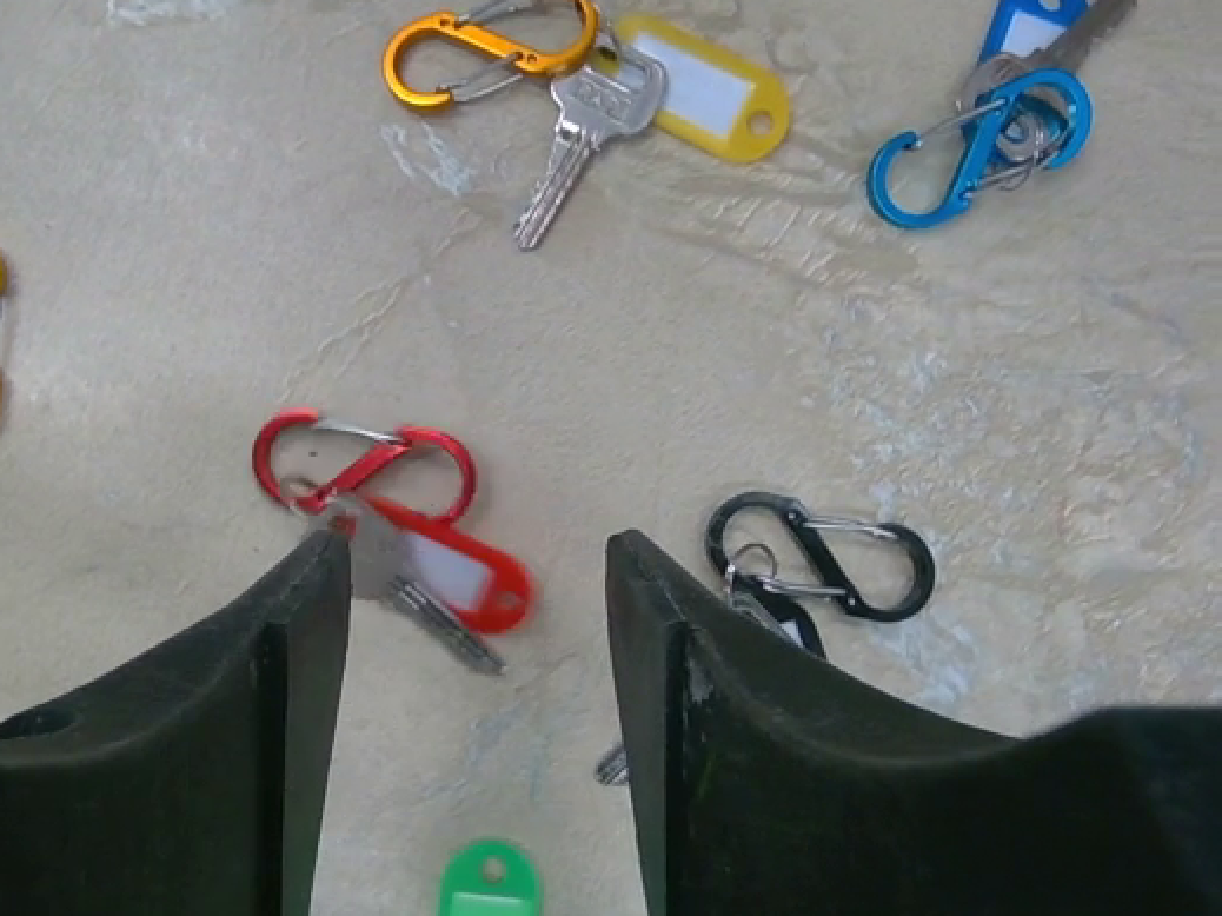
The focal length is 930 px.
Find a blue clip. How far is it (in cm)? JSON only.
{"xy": [994, 109], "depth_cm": 20.7}
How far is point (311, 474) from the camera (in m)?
0.211
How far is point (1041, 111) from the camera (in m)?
0.212
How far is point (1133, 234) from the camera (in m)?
0.215
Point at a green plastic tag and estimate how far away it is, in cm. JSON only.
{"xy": [493, 888], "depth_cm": 20.3}
